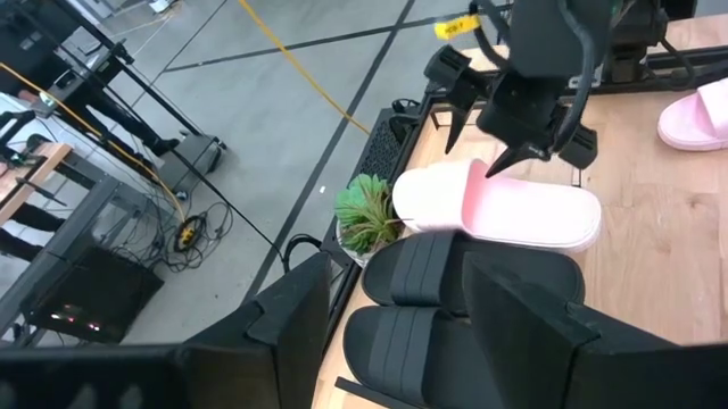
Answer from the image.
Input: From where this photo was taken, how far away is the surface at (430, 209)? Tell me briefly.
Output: Depth: 44 cm.
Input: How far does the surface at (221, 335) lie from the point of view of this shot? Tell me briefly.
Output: Maybe 6 cm.
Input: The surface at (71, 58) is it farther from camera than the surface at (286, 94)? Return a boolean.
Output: false
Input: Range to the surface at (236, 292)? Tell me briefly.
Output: Somewhere near 204 cm.
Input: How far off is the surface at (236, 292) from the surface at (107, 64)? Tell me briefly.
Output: My estimate is 163 cm.
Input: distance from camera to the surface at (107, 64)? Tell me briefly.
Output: Close to 225 cm.
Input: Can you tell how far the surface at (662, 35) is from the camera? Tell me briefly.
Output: Depth: 56 cm.
